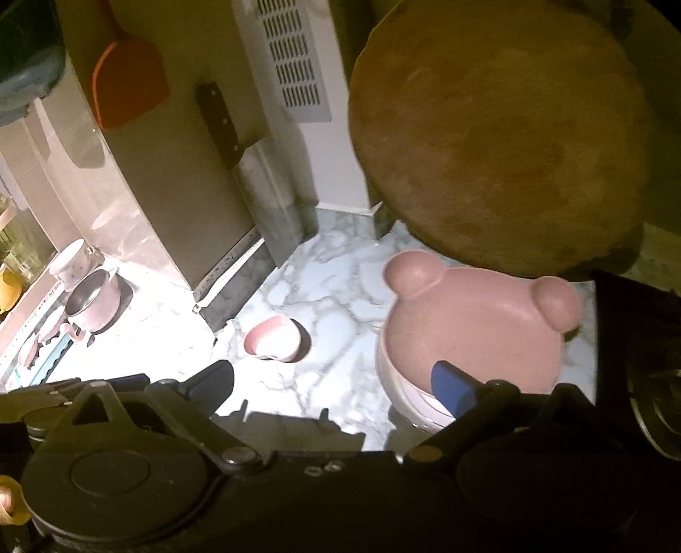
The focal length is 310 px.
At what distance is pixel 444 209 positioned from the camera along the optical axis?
375 millimetres

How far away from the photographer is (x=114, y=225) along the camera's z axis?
38.6 centimetres

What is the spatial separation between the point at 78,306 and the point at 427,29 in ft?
2.347

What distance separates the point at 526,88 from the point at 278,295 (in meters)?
0.411

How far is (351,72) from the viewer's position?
12.80 inches

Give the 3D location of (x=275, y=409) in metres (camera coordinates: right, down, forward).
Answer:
(-0.066, 0.137, 0.337)

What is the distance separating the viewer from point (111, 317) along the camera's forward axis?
1.634 feet

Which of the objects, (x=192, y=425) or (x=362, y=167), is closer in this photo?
(x=192, y=425)

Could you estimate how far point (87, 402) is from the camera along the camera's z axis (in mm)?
67

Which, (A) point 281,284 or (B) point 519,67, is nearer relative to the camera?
(B) point 519,67

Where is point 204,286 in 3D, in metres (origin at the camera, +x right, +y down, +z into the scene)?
(-0.175, -0.004, 0.404)

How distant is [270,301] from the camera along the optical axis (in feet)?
1.492

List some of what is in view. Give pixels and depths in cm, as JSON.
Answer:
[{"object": "small pink heart-shaped bowl", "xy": [277, 338], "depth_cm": 40.5}, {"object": "large round wooden board", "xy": [498, 141], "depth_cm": 27.0}, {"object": "pink bear-eared plate", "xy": [473, 332], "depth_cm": 32.1}, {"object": "white cup", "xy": [70, 260], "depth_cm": 47.8}, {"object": "pink pot", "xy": [92, 304], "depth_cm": 44.9}, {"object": "orange board", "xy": [128, 85], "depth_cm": 22.0}]

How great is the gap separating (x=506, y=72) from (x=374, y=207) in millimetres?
286

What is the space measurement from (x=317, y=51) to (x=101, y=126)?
10.35 inches

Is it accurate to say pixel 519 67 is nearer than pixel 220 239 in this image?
Yes

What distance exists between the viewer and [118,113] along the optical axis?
0.746 ft

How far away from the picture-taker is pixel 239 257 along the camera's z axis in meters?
0.446
